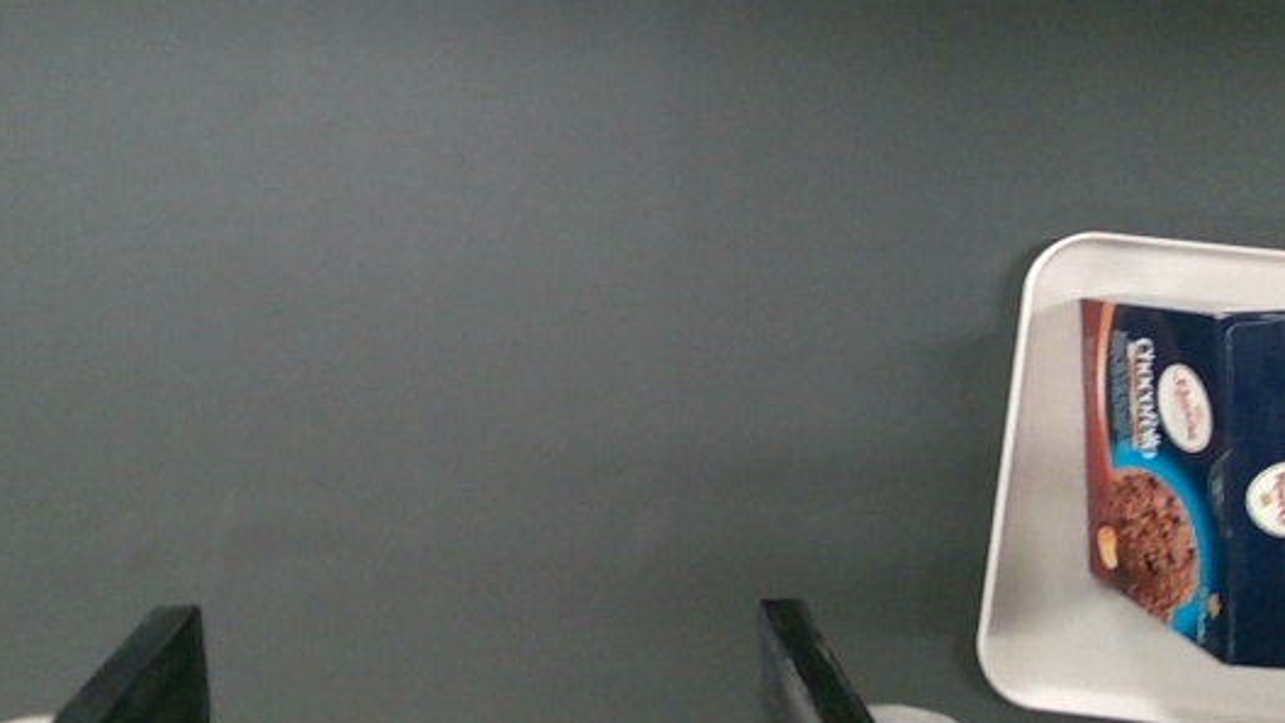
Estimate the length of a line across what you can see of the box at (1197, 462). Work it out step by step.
Actual size ≈ 14.9 cm
Edges: (1197, 312), (1197, 643)
Apparent size = 643 - 312 = 331 px
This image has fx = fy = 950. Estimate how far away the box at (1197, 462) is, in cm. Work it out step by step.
Depth = focal length * actual size / apparent size = 950 * 14.9 / 331 = 42.8 cm
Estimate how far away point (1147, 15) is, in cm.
51.2
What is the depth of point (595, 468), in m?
0.544
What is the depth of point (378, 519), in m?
0.553
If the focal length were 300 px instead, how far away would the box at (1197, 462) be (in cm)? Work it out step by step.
Depth = focal length * actual size / apparent size = 300 * 14.9 / 331 = 13.5 cm
